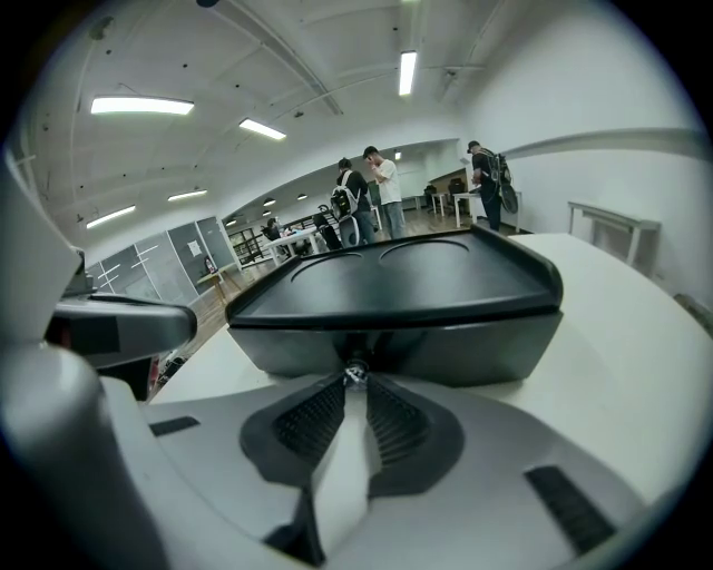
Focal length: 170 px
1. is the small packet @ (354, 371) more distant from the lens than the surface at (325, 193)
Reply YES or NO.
NO
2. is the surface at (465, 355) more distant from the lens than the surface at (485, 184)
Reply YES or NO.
NO
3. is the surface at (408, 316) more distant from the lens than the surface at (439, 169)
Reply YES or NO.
NO
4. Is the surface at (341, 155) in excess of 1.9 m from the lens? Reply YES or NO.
YES
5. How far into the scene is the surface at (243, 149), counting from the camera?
The camera is 3.21 m from the surface at (243, 149).
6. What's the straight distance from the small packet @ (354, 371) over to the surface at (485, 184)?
That's roughly 2.98 m.
